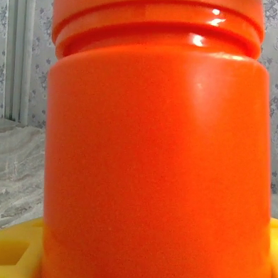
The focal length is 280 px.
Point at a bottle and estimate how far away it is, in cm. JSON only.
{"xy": [157, 136], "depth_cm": 4.6}
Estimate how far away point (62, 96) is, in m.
0.053
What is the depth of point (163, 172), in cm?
4.6
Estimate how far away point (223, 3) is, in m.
0.050
